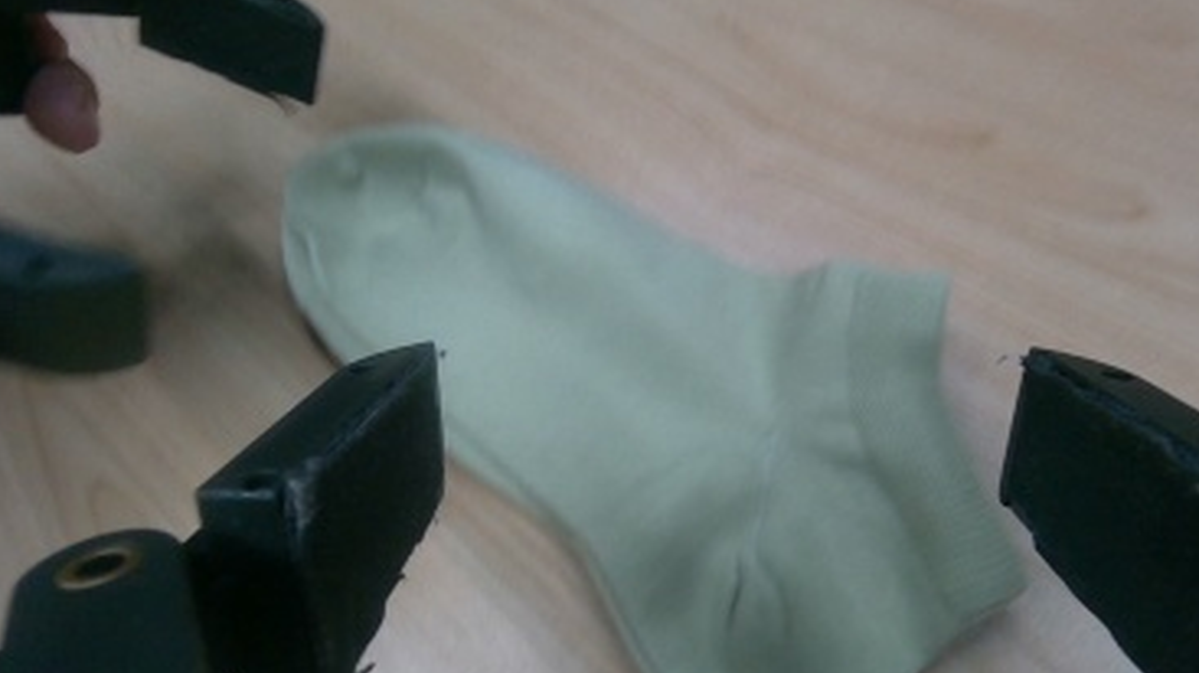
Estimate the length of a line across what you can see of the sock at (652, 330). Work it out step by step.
Physical span: about 16.7 cm
Edge pixels: (467, 134), (945, 640)
Span in pixels = sqrt((945 - 467)^2 + (640 - 134)^2) = 696 px
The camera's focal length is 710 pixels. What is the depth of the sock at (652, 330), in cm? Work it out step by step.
Depth = focal length * physical span / span in pixels = 710 * 16.7 / 696 = 17.0 cm
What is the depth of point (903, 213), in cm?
18.7
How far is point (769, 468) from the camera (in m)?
0.155
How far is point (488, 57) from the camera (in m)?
0.245
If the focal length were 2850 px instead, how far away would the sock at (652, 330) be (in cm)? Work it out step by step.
Depth = focal length * physical span / span in pixels = 2850 * 16.7 / 696 = 68.4 cm
